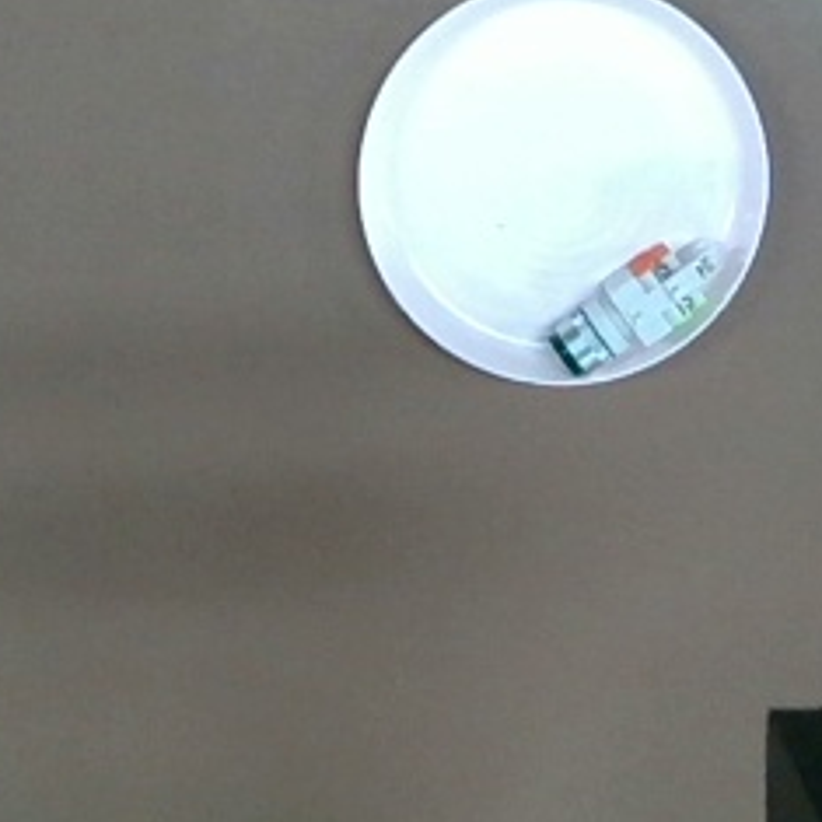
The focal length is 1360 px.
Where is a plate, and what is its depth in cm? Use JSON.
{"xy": [564, 127], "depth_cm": 62.0}
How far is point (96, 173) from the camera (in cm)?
63.0
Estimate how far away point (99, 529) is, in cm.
64.8
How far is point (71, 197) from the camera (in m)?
0.631
